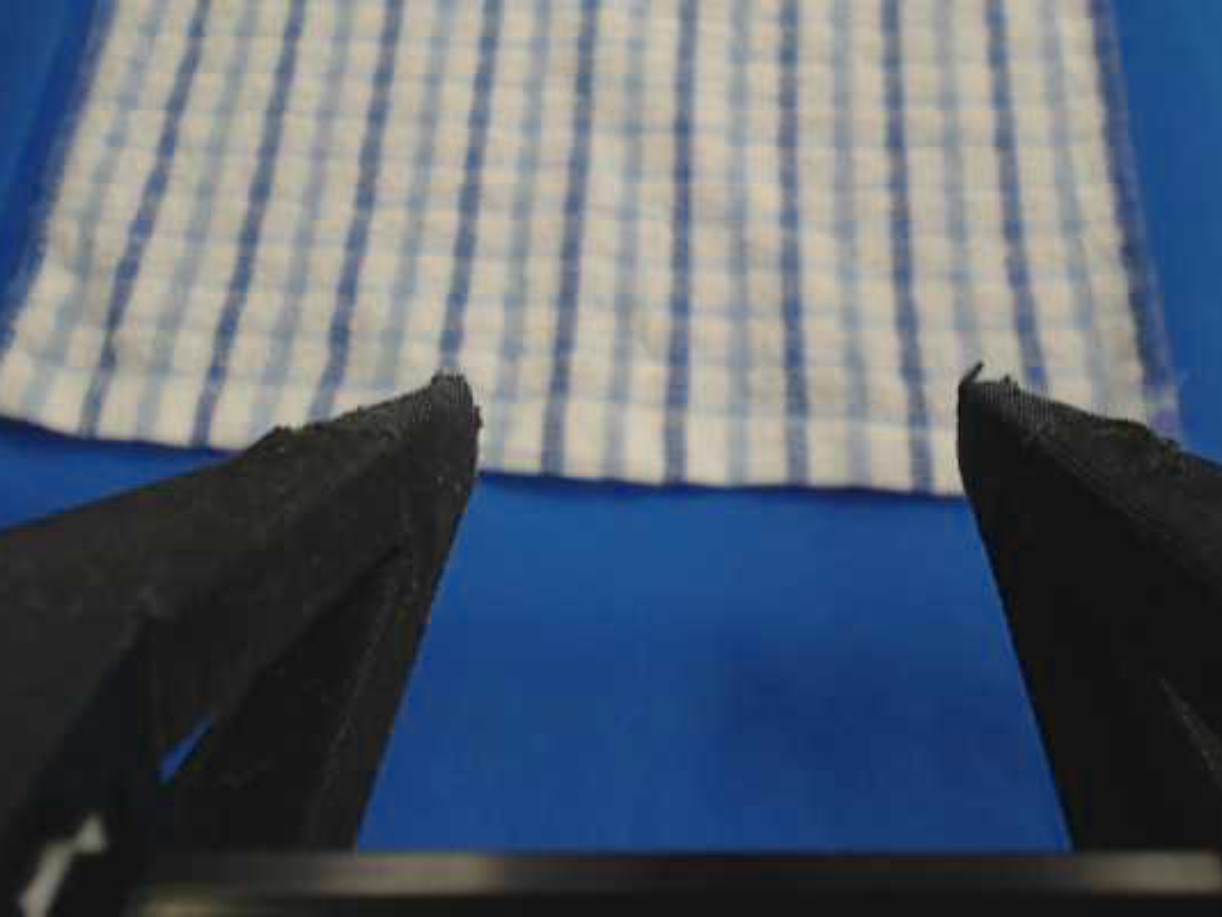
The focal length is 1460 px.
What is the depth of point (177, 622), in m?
0.095
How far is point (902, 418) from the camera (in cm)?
31.7
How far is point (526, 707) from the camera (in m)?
0.287
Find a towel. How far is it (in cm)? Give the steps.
Location: (695, 131)
Edges: (51, 154), (1126, 154)
Size in pixels = 1126 - 51 = 1075 px
Physical size ~ 25.9 cm
Distance = focal length * physical size / size in pixels = 1460 * 25.9 / 1075 = 35.2 cm
